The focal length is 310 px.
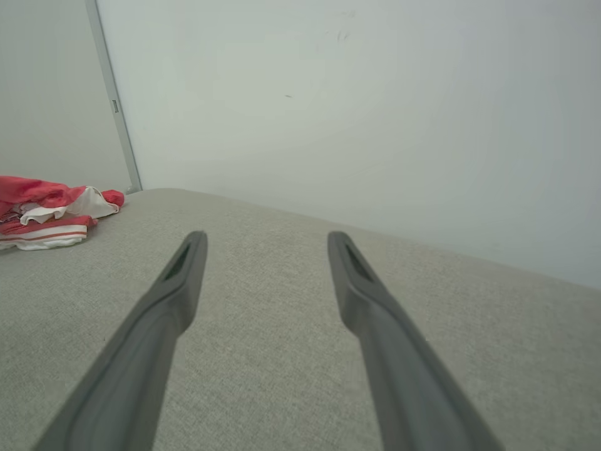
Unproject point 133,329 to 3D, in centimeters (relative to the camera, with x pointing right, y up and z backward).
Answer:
(-3.9, -2.4, -6.6)

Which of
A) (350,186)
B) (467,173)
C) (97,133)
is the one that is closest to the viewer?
(467,173)

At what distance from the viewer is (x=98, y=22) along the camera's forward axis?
2.493 ft

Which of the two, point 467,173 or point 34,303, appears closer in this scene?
point 34,303

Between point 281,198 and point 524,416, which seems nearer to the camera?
point 524,416

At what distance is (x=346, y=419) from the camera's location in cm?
18.8

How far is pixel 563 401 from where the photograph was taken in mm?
201

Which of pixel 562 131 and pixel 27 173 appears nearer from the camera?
pixel 562 131

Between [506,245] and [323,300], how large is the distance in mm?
363

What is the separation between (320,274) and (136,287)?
7.51 inches

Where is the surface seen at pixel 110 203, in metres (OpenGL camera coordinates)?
(-0.320, 0.038, -0.477)

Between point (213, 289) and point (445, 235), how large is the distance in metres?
0.408

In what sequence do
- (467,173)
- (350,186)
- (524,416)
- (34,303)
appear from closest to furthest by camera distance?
(524,416) → (34,303) → (467,173) → (350,186)

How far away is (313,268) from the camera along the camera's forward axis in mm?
331

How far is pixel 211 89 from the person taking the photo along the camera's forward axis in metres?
0.671

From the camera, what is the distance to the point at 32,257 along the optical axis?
1.180 feet

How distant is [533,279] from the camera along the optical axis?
33.2 cm

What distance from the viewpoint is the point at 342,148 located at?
0.569 meters

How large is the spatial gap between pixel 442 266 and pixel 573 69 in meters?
0.291

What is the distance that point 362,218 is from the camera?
60.1 centimetres

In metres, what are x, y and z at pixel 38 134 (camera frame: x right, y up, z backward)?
(-0.681, 0.239, -0.701)

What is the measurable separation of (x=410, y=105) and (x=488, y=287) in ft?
0.982

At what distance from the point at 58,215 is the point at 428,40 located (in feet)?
1.848
